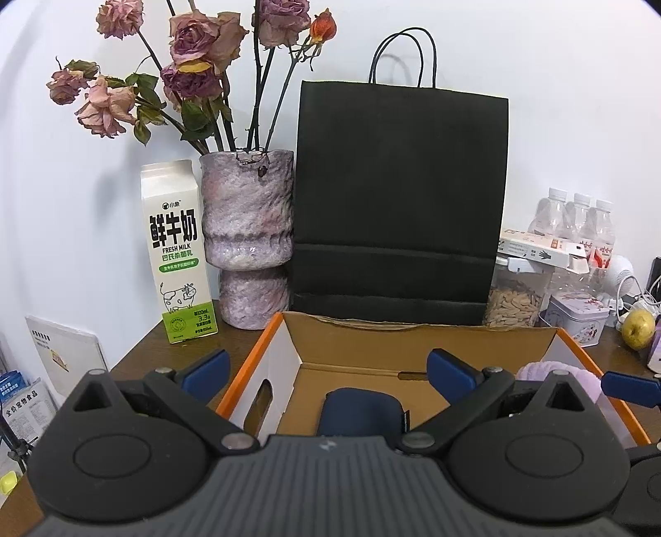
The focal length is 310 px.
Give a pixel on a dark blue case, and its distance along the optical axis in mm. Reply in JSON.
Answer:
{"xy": [362, 413], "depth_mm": 229}

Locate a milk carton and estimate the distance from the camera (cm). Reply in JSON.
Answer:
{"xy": [178, 252], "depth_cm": 34.4}

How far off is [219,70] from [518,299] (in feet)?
1.53

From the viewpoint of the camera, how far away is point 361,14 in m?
0.35

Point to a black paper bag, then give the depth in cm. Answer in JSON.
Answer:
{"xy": [399, 198], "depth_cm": 34.2}

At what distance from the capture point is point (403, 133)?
0.32 metres

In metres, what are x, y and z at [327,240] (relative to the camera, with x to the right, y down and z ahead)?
(-0.002, -0.042, 0.369)

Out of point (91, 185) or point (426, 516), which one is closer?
point (426, 516)

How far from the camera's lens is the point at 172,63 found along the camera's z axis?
0.724 feet

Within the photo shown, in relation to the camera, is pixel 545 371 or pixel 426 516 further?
pixel 545 371

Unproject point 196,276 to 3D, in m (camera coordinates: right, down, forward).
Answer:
(-0.168, 0.002, 0.367)

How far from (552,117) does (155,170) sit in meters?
0.61

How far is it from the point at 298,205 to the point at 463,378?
29.6cm

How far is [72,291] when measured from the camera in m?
0.58

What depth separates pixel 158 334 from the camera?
0.39 meters

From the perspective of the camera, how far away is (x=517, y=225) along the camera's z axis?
44.2 cm

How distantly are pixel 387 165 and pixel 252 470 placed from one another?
335mm

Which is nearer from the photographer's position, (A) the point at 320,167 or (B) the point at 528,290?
(A) the point at 320,167

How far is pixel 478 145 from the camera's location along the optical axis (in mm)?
302

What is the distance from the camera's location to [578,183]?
39.6cm
